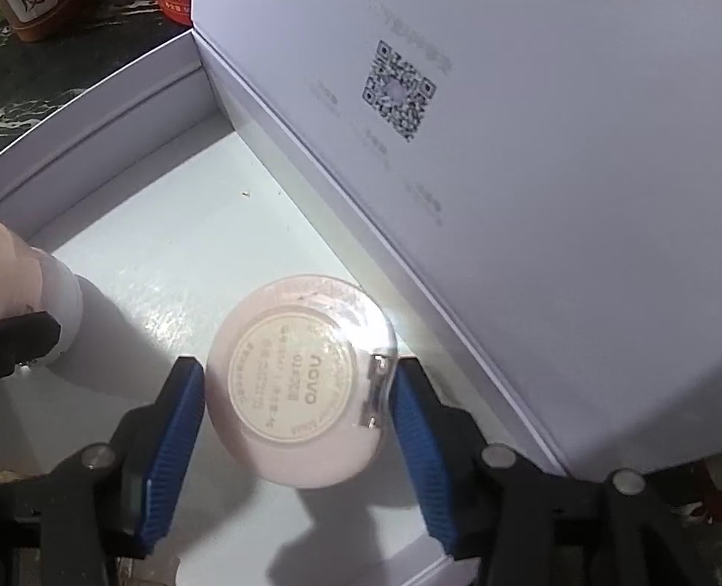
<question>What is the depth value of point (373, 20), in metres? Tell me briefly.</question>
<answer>Point (373, 20) sits 0.096 m from the camera.</answer>
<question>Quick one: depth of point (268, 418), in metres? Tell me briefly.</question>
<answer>The estimated depth of point (268, 418) from the camera is 0.116 m.</answer>
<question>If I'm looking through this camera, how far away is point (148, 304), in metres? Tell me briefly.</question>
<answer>From where the picture was taken, point (148, 304) is about 0.187 m away.</answer>
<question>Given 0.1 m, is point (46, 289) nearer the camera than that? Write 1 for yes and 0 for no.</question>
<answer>0</answer>
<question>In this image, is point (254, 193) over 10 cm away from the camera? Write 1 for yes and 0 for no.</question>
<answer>1</answer>
